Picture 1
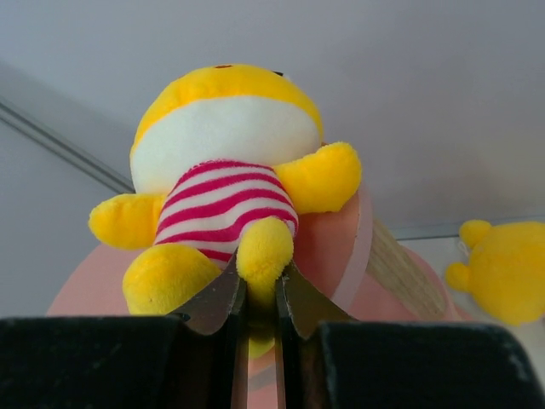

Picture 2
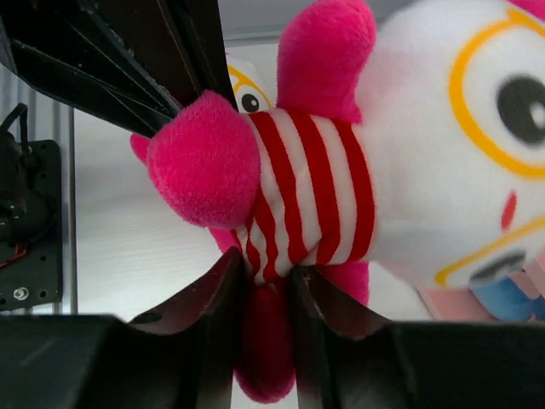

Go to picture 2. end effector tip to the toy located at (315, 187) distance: 5.6 centimetres.
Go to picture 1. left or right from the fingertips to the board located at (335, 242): Right.
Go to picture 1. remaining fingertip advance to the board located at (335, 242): 1.7 centimetres.
